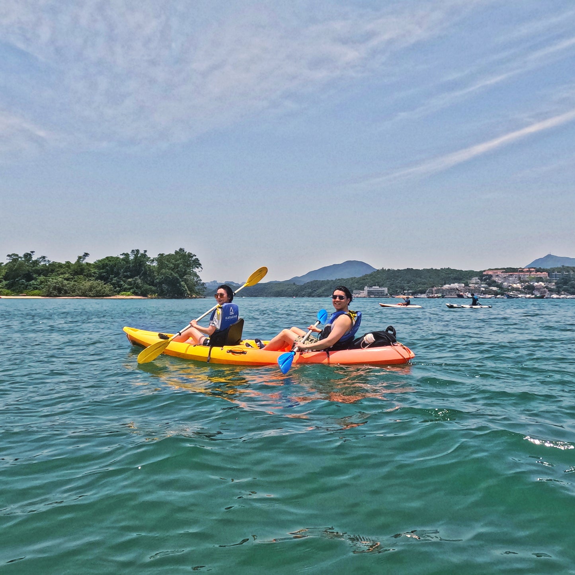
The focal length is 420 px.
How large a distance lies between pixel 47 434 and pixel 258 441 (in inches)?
85.9

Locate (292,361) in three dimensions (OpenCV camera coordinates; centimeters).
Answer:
(9, 128, 733)

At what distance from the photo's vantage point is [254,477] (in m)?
3.17

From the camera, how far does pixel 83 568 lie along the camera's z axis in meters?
2.17

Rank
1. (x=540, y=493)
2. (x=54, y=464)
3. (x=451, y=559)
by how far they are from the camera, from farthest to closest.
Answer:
(x=54, y=464), (x=540, y=493), (x=451, y=559)

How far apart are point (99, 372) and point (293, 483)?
5.87m

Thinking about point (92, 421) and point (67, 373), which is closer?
point (92, 421)

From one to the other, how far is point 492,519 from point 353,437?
1552 mm

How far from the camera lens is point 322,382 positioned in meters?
6.41

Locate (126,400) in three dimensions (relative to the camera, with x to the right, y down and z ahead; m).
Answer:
(-2.16, 1.52, 5.65)

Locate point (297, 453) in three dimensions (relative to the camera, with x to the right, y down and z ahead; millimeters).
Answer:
(82, 1432, 3629)

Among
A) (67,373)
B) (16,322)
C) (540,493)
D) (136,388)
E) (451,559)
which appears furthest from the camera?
(16,322)

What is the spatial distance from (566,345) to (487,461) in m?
8.98

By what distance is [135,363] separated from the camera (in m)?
8.88

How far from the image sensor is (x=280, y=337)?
8.02m

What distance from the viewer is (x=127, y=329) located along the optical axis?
1109cm

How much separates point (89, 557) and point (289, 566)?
1073 millimetres

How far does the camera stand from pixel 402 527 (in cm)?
250

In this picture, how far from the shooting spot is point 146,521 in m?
2.60

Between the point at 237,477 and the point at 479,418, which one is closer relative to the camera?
the point at 237,477

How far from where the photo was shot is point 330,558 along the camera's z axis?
7.25 feet

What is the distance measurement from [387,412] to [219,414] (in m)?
1.96

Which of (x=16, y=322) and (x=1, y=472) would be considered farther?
(x=16, y=322)
